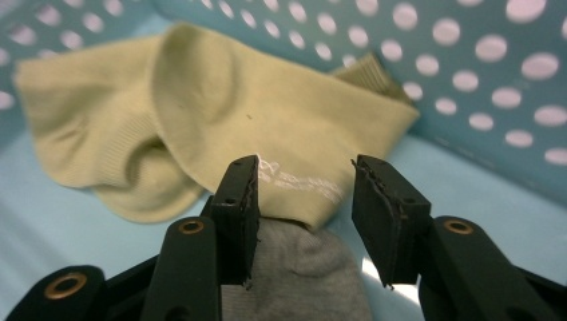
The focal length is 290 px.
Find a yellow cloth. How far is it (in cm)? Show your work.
Position in the image: (179, 92)
Edge pixels: (28, 117), (403, 132)
Span in pixels = sqrt((403 - 28)**2 + (132 - 117)**2) = 375 px
Actual span ~ 17.6 cm
Depth = focal length * actual span / span in pixels = 290 * 17.6 / 375 = 13.6 cm
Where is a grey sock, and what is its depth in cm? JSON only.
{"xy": [308, 288], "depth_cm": 9.7}
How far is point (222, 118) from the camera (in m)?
0.14
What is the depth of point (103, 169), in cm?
12.4
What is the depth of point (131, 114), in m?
0.14
